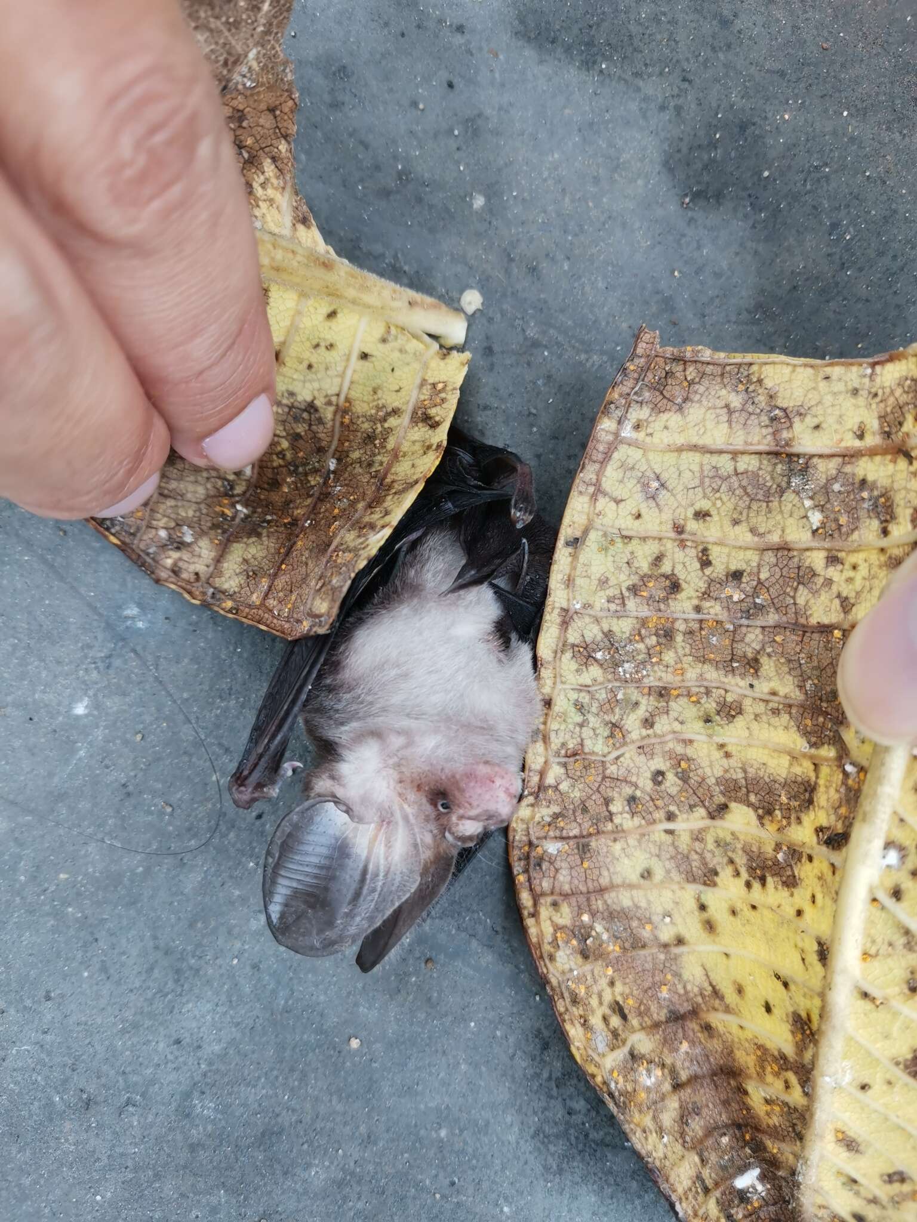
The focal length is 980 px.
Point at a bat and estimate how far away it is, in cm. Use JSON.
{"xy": [406, 713], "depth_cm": 12.0}
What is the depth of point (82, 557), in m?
0.124
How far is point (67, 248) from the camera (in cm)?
7.3
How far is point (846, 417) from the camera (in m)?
0.101
